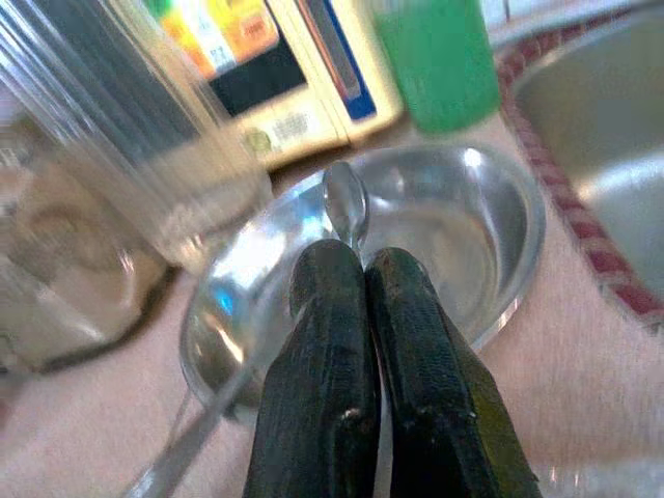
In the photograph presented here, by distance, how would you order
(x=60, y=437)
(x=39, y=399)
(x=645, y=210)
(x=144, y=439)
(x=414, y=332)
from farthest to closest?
(x=645, y=210) → (x=39, y=399) → (x=60, y=437) → (x=144, y=439) → (x=414, y=332)

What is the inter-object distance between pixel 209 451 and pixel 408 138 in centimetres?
22.1

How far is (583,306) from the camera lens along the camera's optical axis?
0.144 metres

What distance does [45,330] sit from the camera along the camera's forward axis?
0.245 meters

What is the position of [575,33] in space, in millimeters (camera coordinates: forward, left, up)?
(308, -178, 162)

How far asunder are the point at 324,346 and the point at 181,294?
0.768 feet

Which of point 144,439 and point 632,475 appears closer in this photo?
point 632,475

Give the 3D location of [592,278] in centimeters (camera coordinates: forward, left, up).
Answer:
(15.1, -9.3, -1.0)

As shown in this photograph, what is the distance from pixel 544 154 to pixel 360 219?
0.448ft

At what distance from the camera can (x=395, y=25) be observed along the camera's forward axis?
0.236m

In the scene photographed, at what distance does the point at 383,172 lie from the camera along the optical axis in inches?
9.12

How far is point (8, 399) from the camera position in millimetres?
274

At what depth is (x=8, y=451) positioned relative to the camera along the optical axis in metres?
0.233

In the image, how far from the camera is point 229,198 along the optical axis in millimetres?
270

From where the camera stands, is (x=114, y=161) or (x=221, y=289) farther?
(x=114, y=161)

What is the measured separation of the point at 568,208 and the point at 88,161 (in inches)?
9.70

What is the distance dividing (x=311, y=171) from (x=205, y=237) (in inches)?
3.61

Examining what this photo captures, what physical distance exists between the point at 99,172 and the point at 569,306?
0.800 ft

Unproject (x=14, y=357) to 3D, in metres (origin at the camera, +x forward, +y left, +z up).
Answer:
(0.262, 0.204, -0.067)

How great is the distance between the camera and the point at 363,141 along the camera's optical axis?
0.299 metres

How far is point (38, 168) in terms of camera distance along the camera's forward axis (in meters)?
0.217

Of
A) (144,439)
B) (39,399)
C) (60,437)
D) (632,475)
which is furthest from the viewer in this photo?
(39,399)

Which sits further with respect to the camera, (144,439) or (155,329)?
(155,329)
